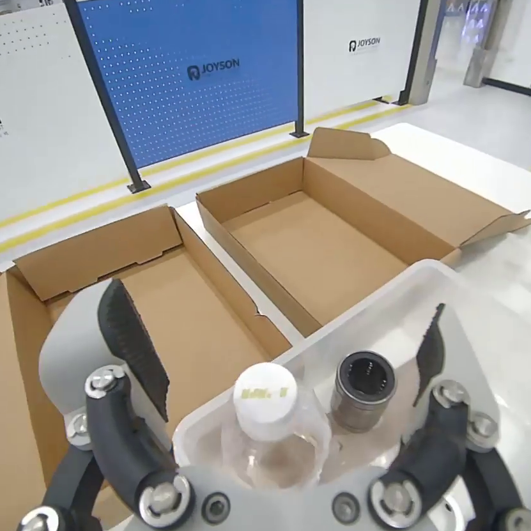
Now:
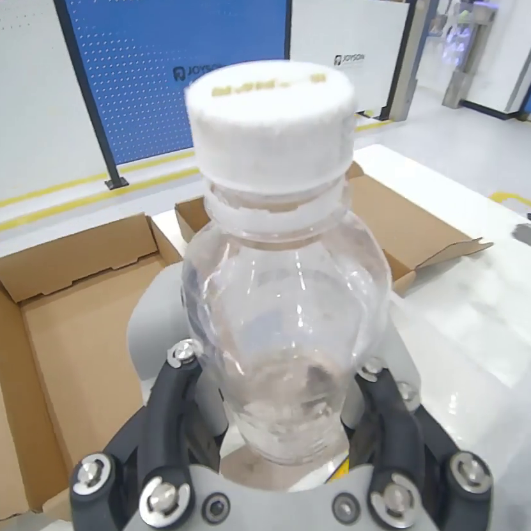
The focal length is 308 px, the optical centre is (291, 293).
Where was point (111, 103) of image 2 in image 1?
[129, 108]
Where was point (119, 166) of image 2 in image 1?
[140, 169]
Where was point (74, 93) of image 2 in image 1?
[93, 100]
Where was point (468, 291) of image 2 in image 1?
[517, 269]
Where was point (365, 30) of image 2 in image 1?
[379, 14]
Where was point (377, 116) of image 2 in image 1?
[396, 101]
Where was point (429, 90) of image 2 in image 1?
[449, 71]
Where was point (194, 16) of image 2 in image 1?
[205, 13]
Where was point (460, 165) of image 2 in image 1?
[487, 146]
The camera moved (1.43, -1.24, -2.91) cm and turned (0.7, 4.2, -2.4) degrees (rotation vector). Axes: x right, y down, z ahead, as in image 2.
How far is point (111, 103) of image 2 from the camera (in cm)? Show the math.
In image 1: (129, 108)
Lens distortion: too large to triangulate
Depth ≈ 186.5 cm
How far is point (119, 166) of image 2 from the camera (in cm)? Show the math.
In image 1: (140, 169)
Lens distortion: small
Corrected for the turn = (140, 169) rotated by (-0.7, -4.2, 2.4) degrees = (117, 162)
Disparity in y = 162 - 166 = -4 px, too small to triangulate
Depth ≈ 217.5 cm
